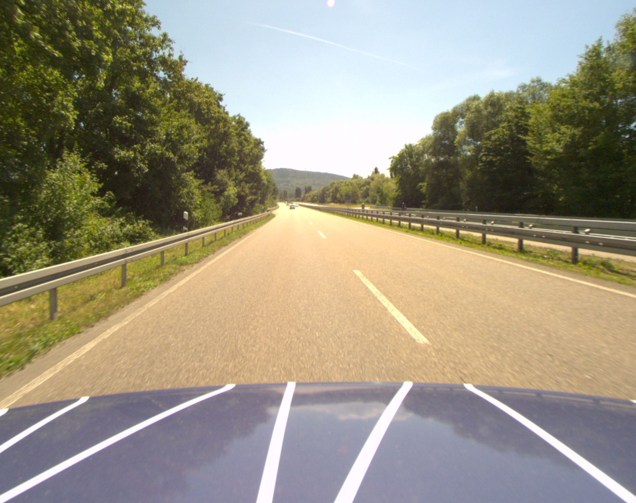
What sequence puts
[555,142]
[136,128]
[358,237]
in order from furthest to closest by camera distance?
[555,142], [358,237], [136,128]

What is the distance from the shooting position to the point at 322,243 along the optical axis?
14748mm

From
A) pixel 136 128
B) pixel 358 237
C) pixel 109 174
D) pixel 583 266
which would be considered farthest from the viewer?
pixel 358 237

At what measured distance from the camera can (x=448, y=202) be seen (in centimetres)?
5005

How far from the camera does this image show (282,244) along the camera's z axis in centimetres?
1466

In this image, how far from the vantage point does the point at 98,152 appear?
38.7 feet

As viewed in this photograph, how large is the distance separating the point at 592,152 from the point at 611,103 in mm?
4160

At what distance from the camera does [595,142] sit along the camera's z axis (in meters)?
25.3

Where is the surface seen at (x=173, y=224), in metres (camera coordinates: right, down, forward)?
(-7.96, -1.46, 18.13)

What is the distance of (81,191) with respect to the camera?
8850mm

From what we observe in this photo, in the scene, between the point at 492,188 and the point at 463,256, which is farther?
the point at 492,188

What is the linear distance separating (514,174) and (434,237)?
25058mm

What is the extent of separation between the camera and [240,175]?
3232 centimetres

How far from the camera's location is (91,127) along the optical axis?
1169 centimetres

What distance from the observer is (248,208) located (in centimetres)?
3193

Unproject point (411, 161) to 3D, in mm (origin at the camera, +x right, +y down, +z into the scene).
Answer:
(17899, -17648, 67334)

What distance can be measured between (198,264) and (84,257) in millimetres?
2882

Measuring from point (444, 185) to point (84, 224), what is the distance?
53.9 metres

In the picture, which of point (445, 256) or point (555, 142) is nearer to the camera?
point (445, 256)

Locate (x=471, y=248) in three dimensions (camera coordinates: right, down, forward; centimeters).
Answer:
(536, -16, 1273)

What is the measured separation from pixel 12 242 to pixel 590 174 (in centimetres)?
3346

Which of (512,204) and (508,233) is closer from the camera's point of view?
(508,233)

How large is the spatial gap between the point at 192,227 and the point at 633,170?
27.8 meters
